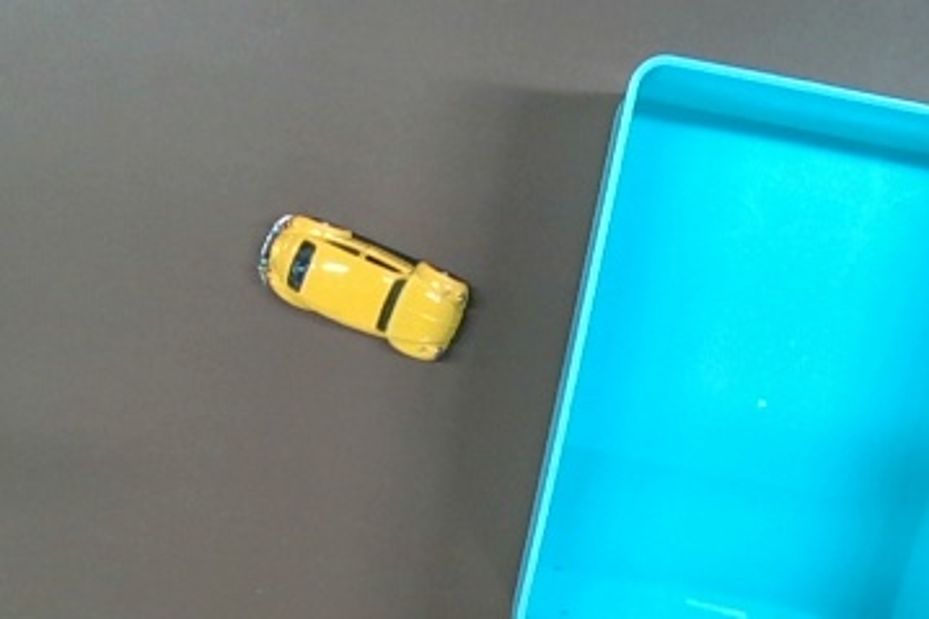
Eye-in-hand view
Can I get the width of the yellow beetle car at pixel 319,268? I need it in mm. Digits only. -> 44
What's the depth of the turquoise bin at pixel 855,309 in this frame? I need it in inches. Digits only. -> 21.4
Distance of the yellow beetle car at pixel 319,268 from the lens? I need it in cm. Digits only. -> 51.1
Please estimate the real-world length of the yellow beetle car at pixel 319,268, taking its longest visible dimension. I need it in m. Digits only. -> 0.109
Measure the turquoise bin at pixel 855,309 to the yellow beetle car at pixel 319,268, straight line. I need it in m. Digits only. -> 0.289
